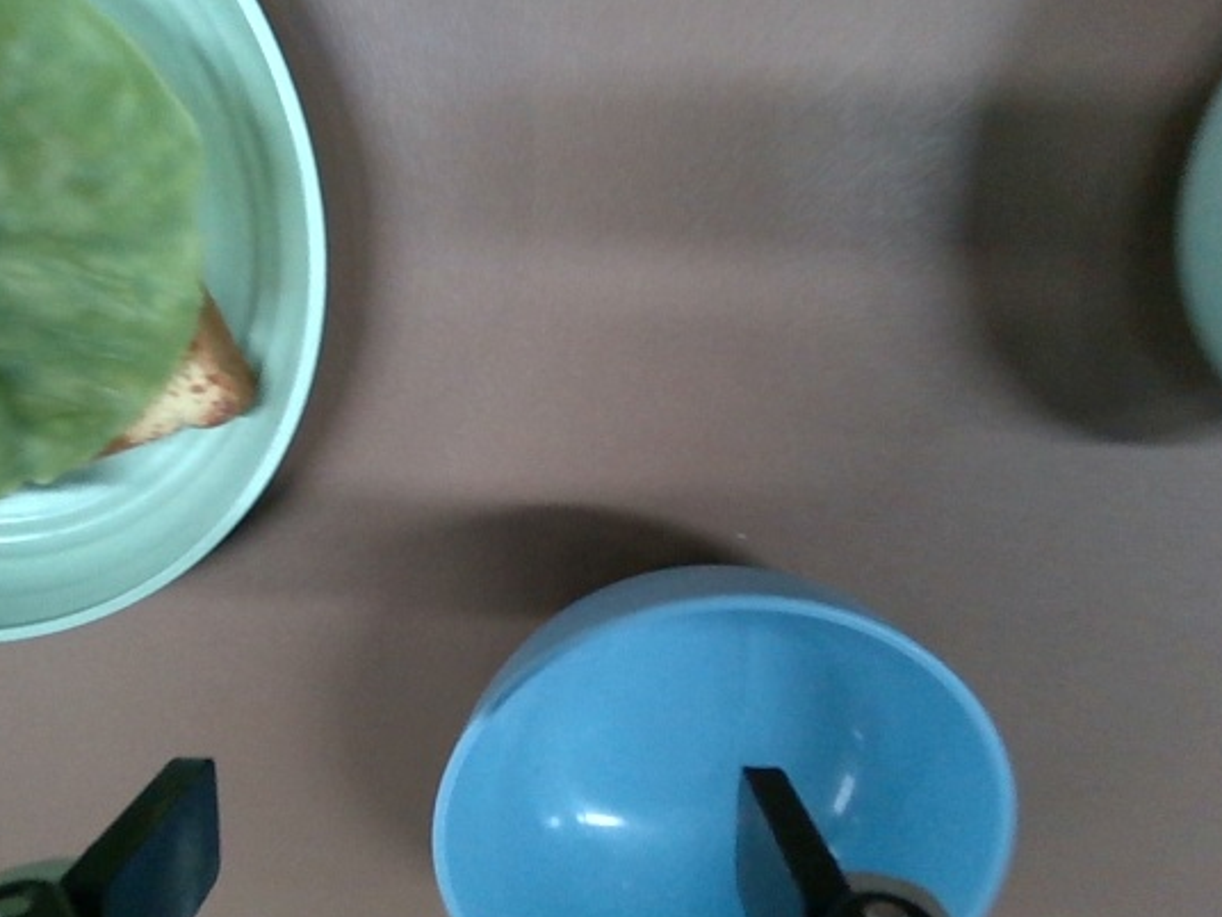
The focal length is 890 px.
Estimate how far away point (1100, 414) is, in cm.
22.7
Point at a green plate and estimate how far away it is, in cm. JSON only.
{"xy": [67, 550], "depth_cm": 22.7}
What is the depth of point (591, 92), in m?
0.20
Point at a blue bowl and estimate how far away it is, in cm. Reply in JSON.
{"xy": [589, 788], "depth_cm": 25.8}
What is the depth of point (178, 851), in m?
0.14
